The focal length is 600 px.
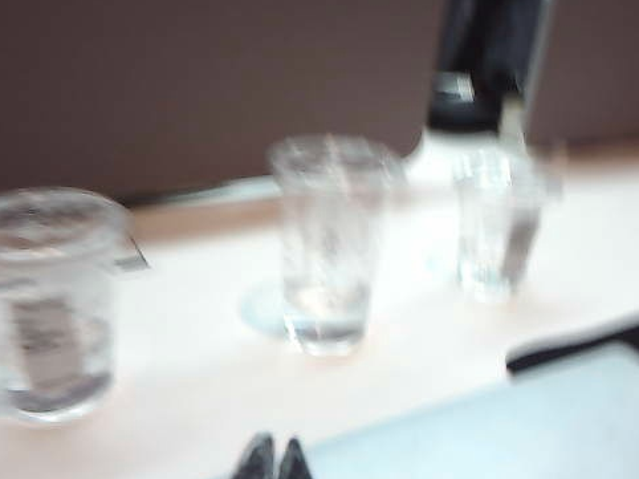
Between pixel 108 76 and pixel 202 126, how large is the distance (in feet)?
0.38

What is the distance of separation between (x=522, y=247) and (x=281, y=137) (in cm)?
34.3

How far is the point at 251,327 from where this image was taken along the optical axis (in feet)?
1.66

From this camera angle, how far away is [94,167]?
26.31 inches

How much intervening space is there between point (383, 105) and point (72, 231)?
522 millimetres

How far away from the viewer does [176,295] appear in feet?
1.80

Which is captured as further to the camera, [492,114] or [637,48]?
[492,114]

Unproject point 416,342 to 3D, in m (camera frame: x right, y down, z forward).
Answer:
(0.079, 0.084, 0.490)

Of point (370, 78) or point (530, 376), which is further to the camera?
point (370, 78)

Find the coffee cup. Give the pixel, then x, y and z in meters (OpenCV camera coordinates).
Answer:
(330,242), at (0.008, 0.002, 0.428)

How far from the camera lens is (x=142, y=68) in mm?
640

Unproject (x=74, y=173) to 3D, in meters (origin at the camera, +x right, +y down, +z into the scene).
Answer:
(-0.265, -0.072, 0.663)

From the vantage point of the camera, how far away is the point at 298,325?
48.1cm

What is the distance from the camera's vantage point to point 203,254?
0.63 metres

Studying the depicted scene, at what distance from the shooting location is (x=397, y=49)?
0.77 m

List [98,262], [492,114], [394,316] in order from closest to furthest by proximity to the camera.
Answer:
[98,262], [394,316], [492,114]

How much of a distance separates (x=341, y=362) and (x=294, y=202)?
0.13 meters

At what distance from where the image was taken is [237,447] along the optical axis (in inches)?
14.85
